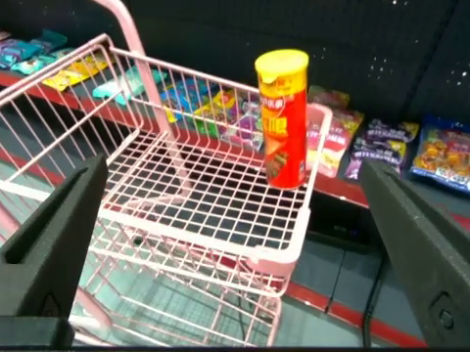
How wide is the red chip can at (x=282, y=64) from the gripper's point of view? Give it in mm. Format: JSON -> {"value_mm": 63}
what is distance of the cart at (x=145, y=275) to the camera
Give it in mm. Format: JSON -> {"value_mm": 1100}
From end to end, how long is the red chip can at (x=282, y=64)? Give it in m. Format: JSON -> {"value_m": 0.214}
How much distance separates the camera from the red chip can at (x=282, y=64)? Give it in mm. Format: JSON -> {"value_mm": 424}
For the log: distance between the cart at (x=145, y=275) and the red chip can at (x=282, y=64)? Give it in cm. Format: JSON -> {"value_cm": 88.6}
